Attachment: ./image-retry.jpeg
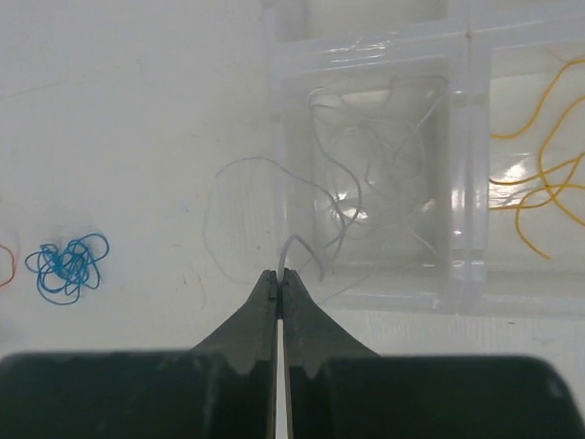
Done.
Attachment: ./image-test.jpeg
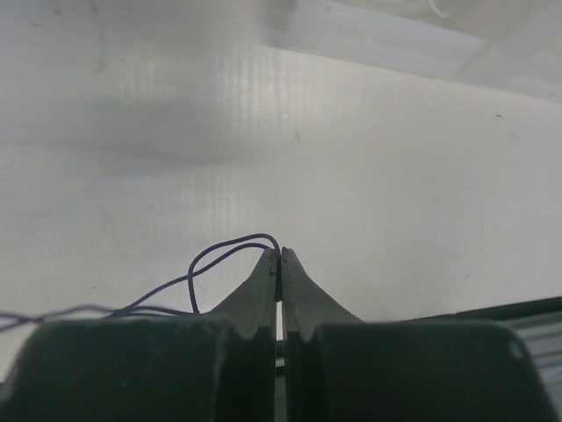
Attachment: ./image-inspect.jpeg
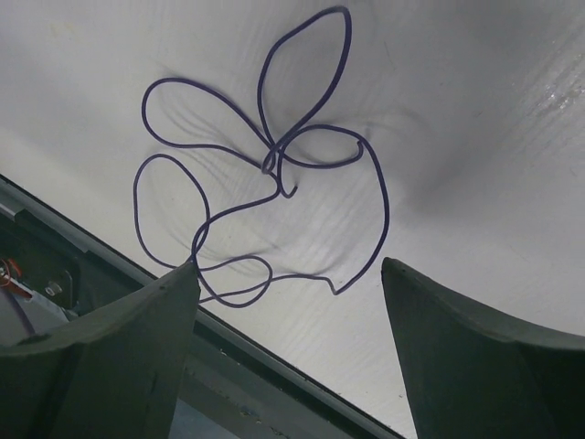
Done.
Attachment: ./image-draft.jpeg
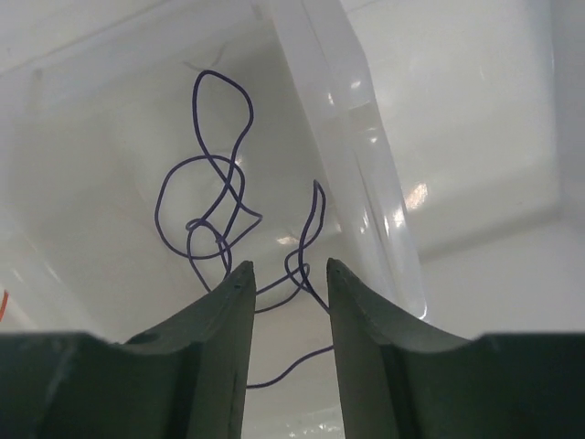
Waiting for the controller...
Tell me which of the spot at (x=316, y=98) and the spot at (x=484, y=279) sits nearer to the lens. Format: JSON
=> {"estimate": "spot at (x=316, y=98)"}
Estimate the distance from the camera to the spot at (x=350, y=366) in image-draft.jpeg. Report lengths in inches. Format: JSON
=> {"estimate_in": 3.6}
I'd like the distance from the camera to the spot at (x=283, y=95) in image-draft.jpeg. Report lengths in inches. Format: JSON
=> {"estimate_in": 6.6}
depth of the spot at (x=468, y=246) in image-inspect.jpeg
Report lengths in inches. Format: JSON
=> {"estimate_in": 6.2}
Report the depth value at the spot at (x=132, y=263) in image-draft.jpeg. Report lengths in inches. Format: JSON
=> {"estimate_in": 8.0}
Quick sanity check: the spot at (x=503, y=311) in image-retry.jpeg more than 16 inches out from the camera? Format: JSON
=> {"estimate": false}
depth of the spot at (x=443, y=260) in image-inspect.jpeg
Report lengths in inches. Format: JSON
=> {"estimate_in": 6.5}
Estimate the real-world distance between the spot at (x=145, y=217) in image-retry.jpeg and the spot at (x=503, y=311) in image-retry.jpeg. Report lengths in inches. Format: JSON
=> {"estimate_in": 12.4}
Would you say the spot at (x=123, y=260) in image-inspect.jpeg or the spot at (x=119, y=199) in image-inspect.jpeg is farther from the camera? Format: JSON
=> {"estimate": "spot at (x=123, y=260) in image-inspect.jpeg"}
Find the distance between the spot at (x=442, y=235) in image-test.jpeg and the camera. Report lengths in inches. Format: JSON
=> {"estimate_in": 11.0}
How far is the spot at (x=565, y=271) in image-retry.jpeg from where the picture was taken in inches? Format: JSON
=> {"estimate_in": 11.3}
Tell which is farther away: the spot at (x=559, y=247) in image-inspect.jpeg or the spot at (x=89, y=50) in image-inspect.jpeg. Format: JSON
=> {"estimate": "spot at (x=89, y=50) in image-inspect.jpeg"}
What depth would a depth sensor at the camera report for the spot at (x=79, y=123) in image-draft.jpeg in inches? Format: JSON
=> {"estimate_in": 6.8}
